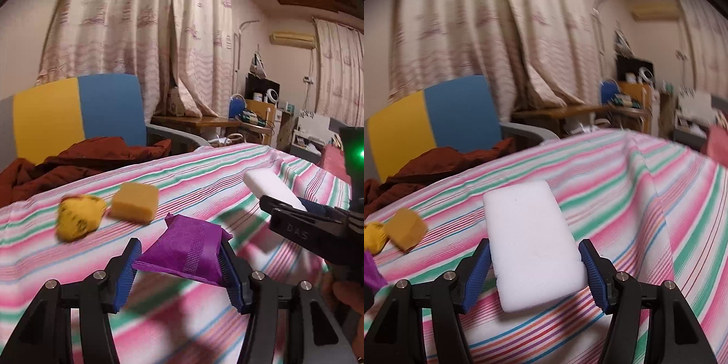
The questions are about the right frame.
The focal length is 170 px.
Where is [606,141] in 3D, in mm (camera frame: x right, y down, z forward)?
(165, -112, 442)

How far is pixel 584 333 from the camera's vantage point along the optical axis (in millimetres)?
88

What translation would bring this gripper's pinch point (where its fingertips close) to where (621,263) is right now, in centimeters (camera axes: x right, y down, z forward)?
(8.0, 2.8, 1.2)

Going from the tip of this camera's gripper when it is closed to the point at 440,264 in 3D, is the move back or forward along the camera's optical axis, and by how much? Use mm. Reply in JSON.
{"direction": "forward", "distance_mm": 29}

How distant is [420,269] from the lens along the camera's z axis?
14.5 centimetres

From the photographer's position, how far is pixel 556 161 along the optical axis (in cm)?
35.9

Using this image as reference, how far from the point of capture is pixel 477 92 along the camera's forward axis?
0.820 metres

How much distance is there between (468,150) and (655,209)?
882mm

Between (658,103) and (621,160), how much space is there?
6.570ft

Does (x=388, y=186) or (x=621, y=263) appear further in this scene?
(x=388, y=186)

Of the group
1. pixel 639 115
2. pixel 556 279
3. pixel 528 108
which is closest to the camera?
pixel 556 279

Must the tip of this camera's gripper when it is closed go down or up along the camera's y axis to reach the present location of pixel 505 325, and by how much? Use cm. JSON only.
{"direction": "down", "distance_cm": 6.6}

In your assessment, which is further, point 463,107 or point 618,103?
point 618,103

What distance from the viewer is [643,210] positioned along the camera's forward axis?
0.561ft

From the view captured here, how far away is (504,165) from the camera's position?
0.367 meters

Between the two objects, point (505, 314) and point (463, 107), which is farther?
point (463, 107)

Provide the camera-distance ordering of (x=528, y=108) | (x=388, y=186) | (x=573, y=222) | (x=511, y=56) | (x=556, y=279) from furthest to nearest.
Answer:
(x=528, y=108)
(x=511, y=56)
(x=388, y=186)
(x=573, y=222)
(x=556, y=279)

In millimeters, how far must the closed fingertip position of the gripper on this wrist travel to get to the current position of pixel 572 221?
85

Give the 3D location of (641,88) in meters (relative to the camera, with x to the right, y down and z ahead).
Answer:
(1.084, -1.067, 1.507)

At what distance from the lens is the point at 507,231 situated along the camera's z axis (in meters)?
0.111

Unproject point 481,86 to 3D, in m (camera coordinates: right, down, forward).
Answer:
(-0.358, -0.554, 0.827)

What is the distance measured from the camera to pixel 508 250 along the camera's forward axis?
0.332 feet

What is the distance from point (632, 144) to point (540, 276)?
367mm

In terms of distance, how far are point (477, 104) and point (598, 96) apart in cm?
117.3

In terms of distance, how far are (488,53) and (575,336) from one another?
49.30 inches

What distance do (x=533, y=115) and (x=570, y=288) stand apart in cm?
99.4

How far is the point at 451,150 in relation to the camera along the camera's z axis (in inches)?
18.81
